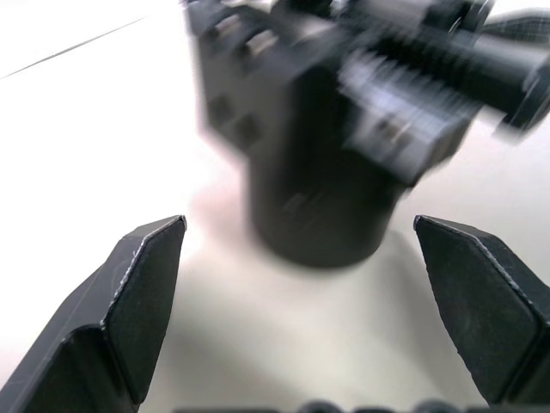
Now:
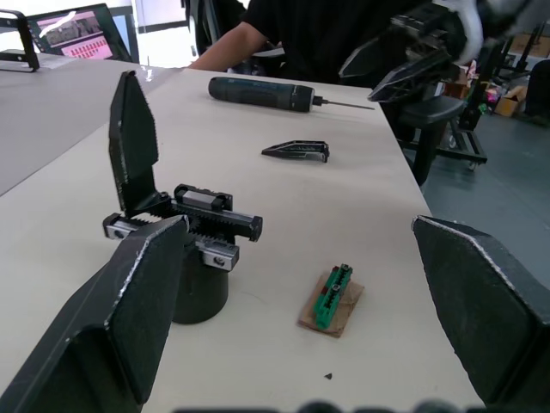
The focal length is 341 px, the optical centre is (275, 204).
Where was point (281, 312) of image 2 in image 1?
hidden
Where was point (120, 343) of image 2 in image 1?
on the gripper
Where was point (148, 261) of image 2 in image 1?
on the gripper
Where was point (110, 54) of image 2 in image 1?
out of view
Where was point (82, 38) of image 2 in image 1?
out of view
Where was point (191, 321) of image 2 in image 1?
[330, 268]
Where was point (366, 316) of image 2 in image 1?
out of view
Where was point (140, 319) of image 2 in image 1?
on the gripper
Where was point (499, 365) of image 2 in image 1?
on the gripper
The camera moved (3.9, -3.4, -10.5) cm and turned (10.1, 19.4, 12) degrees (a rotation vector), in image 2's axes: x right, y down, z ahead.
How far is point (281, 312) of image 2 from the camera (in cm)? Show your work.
Match in image 1: hidden, so can't triangulate
Estimated depth ≈ 22.6 cm
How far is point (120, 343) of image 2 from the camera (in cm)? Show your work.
Match in image 1: it moves with the camera, so can't triangulate
Estimated depth ≈ 6.1 cm
